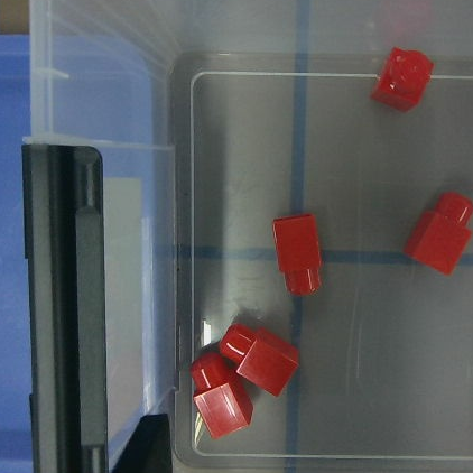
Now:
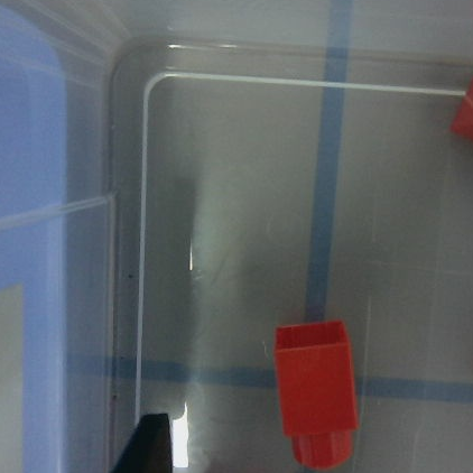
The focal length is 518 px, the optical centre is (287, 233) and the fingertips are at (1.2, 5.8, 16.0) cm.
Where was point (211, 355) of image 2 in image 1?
[236, 241]
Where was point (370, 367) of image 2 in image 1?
[330, 243]
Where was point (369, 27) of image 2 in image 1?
[318, 40]
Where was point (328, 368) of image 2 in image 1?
[302, 230]
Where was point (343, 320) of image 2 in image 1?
[312, 213]
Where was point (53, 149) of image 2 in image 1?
[146, 114]
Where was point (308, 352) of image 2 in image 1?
[291, 222]
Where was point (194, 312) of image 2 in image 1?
[225, 214]
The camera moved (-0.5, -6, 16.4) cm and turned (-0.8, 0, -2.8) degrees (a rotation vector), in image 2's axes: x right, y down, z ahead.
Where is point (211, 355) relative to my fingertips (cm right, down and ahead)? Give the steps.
Same point in image 1: (236, 241)
Lens distortion: small
With the camera's turn undone = (236, 241) rotated by (0.8, 0, 2.8) degrees = (236, 231)
Disparity in y = 231 - 355 = -124 px
Pixels from centre = 231 - 233 = -2 px
Depth = (focal length · move down - pixels from centre · move ahead) / disparity = (518 · (-6) - (-2) · 16.4) / (-124) = (-3108 - (-32.8)) / (-124) = -3075.2 / (-124) = 24.8 cm
Right of the camera = (x - centre x) · depth / focal length = (211 - 287) · 24.8 / 518 = -3.6 cm
Down from the camera = (y - centre y) · depth / focal length = (355 - 233) · 24.8 / 518 = 5.8 cm
Offset = (right, down, depth) - fingertips = (-3.6, 5.8, 24.8) - (1.2, 5.8, 16.0) = (-4.8, 0.0, 8.8) cm
Between the fingers? no
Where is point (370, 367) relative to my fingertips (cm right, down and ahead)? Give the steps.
Same point in image 1: (330, 243)
Lens distortion: small
With the camera's turn undone = (330, 243) rotated by (0.8, 0, 2.8) degrees = (330, 238)
Disparity in y = 238 - 367 = -129 px
Pixels from centre = 238 - 233 = 5 px
Depth = (focal length · move down - pixels from centre · move ahead) / disparity = (518 · (-6) - 5 · 16.4) / (-129) = (-3108 - 82) / (-129) = -3190 / (-129) = 24.7 cm
Right of the camera = (x - centre x) · depth / focal length = (370 - 287) · 24.7 / 518 = 4.0 cm
Down from the camera = (y - centre y) · depth / focal length = (367 - 233) · 24.7 / 518 = 6.4 cm
Offset = (right, down, depth) - fingertips = (4.0, 6.4, 24.7) - (1.2, 5.8, 16.0) = (2.8, 0.6, 8.7) cm
Between the fingers? no
